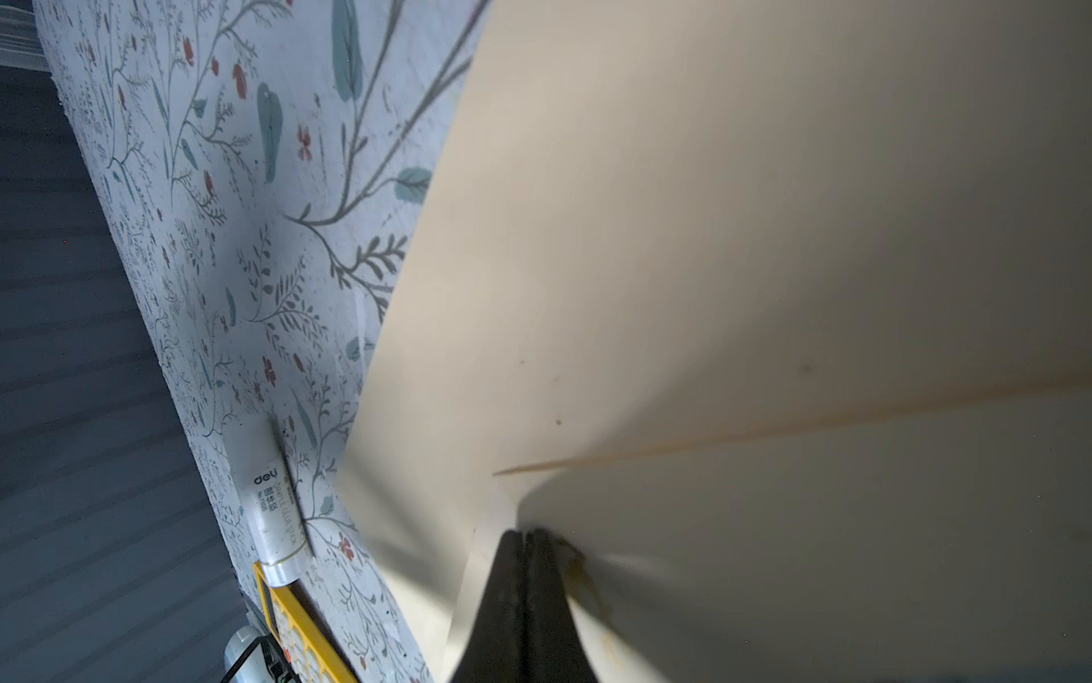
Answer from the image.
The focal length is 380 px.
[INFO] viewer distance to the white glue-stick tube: 21.6 cm
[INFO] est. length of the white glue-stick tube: 9.6 cm
